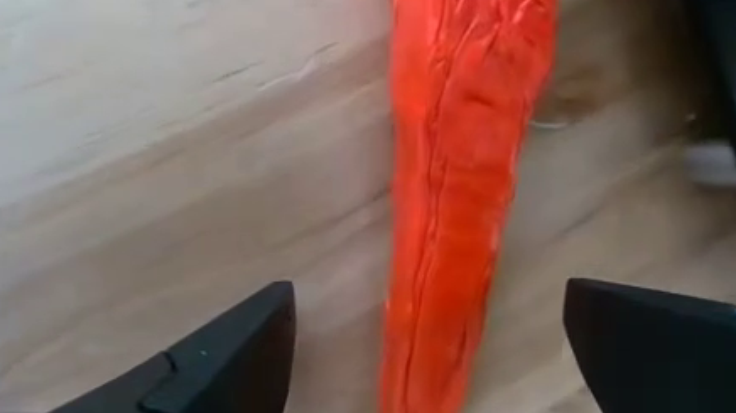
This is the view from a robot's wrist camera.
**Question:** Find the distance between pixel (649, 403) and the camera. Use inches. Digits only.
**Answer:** 3.1

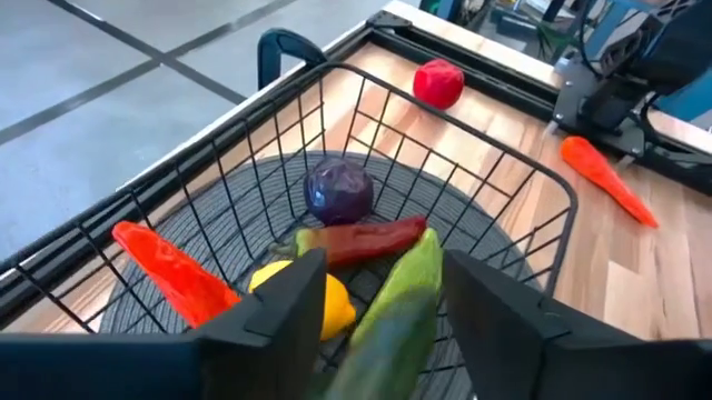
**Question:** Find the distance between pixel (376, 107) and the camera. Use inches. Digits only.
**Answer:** 18.8

